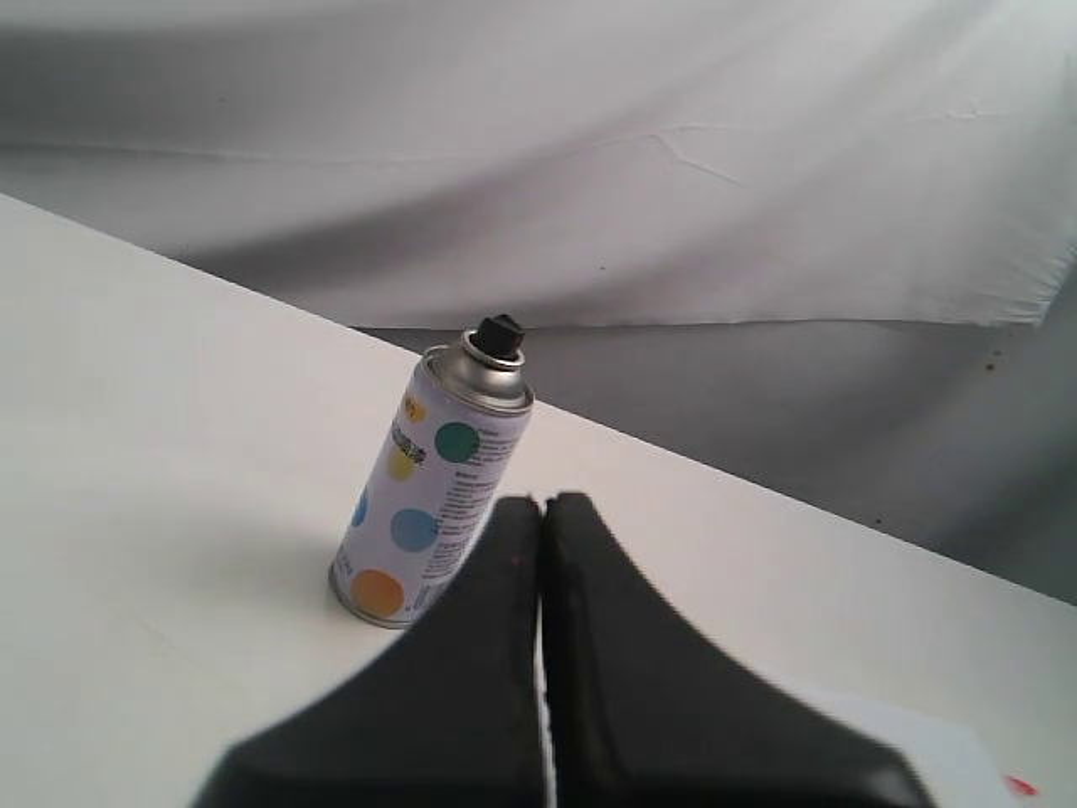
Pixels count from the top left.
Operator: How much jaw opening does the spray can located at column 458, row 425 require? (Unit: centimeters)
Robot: It's about 5.6 centimeters across.
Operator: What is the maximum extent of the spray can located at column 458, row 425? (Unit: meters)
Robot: Best guess, 0.163 meters.
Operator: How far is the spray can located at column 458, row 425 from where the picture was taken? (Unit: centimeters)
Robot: Maybe 36.9 centimeters.
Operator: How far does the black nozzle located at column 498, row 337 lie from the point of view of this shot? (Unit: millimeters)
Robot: Around 378 millimeters.
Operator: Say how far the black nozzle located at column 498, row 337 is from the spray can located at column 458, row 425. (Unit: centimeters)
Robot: It's about 4.4 centimeters.
